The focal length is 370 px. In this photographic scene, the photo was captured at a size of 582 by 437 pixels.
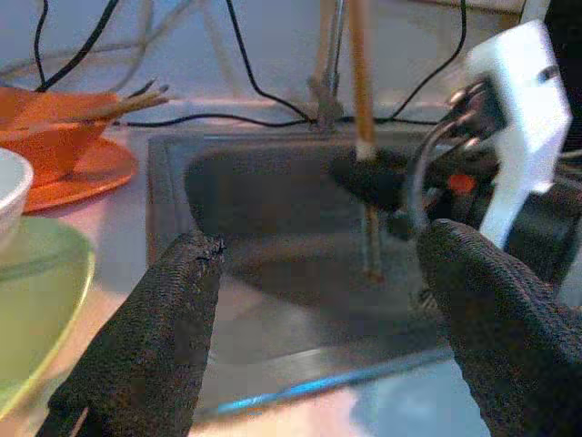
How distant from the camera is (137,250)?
258 millimetres

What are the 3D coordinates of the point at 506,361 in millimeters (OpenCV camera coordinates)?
(39, 26, 66)

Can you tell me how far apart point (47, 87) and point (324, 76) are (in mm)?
364

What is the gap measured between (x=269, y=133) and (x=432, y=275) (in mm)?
485

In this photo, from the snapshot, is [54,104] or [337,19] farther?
[337,19]

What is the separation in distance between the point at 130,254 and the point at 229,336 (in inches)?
4.26

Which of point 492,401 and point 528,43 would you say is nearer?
point 492,401

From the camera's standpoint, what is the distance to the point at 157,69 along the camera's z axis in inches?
19.76

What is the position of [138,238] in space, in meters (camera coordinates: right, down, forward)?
(-0.113, 0.012, 0.271)

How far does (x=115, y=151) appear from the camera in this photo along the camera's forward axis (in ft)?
1.27

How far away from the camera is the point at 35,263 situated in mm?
217

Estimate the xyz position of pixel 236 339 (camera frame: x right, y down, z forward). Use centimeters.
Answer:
(-2.8, 6.0, 18.9)

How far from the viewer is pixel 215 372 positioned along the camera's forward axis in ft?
0.56

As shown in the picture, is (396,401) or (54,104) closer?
(396,401)

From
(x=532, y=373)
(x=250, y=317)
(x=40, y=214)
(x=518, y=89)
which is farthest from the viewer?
(x=40, y=214)

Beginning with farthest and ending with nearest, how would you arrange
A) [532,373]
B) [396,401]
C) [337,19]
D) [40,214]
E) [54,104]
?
[337,19]
[54,104]
[40,214]
[396,401]
[532,373]

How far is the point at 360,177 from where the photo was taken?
0.23 m

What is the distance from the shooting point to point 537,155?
0.494 ft

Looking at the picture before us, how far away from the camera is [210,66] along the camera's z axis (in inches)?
20.66

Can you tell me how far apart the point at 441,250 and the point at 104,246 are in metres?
0.24

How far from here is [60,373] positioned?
162 mm

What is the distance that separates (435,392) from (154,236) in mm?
211

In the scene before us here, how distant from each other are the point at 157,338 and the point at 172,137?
0.46 meters
